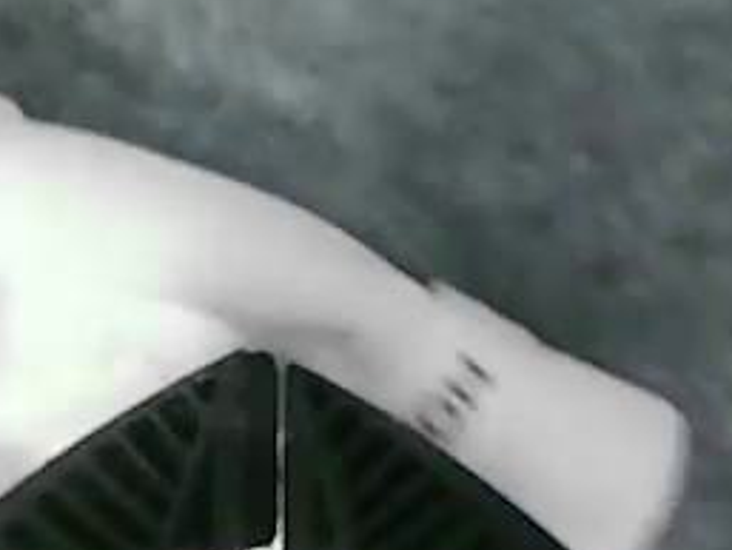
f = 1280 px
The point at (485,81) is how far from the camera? 11.3 cm
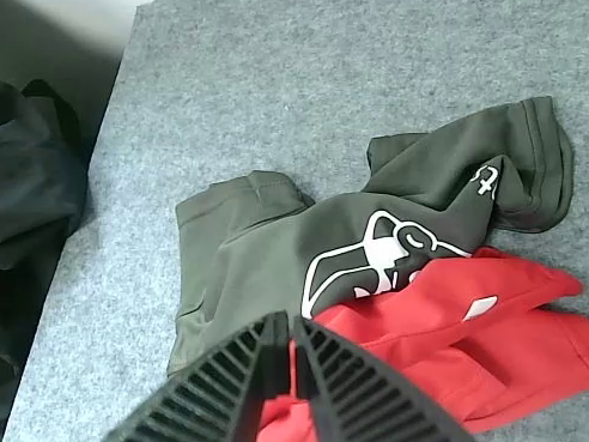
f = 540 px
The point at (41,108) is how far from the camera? 71.9 cm
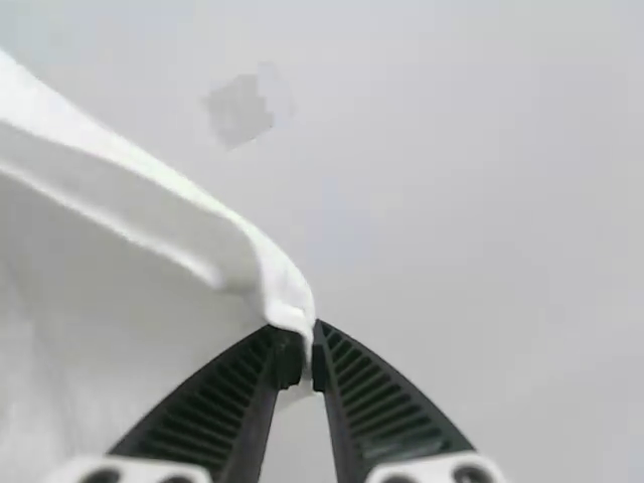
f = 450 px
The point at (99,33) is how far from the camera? 43.9 cm
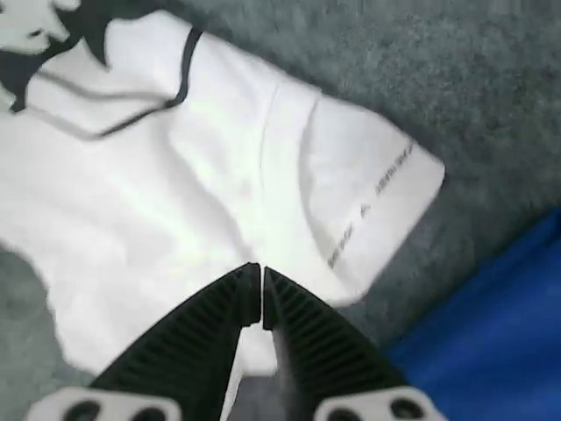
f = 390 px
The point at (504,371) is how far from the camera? 20.9 cm
